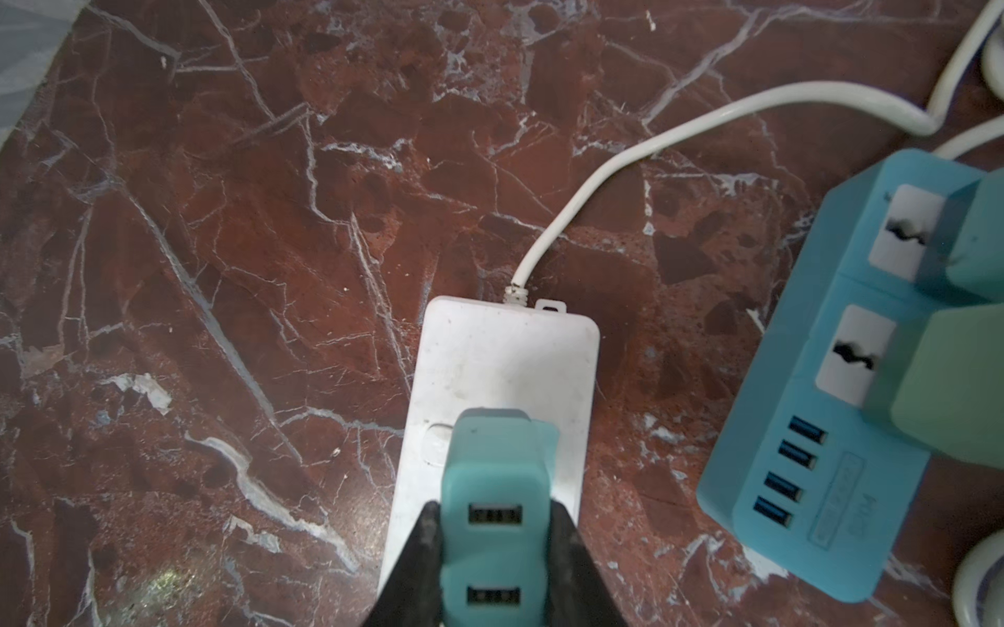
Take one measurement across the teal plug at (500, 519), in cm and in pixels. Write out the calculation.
Physical span ≈ 2.5 cm
Endpoints: (440, 515), (549, 523)
Span in the image = √((549 − 440)² + (523 − 515)²) = 109 px
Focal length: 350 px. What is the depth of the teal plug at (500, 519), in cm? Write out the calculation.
Distance from the camera = focal length × physical span ÷ span in the image = 350 × 2.5 ÷ 109 = 8.0 cm
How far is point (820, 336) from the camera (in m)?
0.136
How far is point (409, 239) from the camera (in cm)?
20.3
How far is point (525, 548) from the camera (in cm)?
8.2
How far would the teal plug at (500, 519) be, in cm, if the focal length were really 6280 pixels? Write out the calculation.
Distance from the camera = focal length × physical span ÷ span in the image = 6280 × 2.5 ÷ 109 = 144.0 cm
